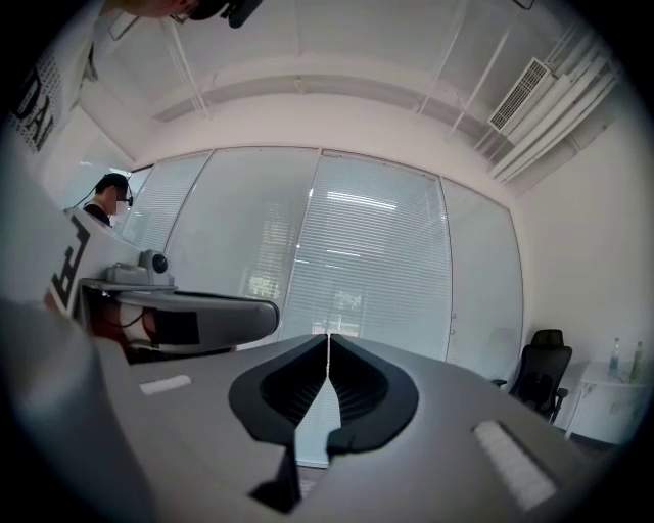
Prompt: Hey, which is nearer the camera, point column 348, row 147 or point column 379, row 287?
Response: point column 379, row 287

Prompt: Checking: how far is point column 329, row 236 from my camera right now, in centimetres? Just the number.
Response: 92.0

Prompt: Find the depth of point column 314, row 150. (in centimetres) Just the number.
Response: 107.1

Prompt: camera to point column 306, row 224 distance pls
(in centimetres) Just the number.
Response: 93.4

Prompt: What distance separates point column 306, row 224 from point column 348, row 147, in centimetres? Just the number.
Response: 75.6

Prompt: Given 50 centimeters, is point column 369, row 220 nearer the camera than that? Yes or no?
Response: no

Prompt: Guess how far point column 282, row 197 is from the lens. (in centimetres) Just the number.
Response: 96.9

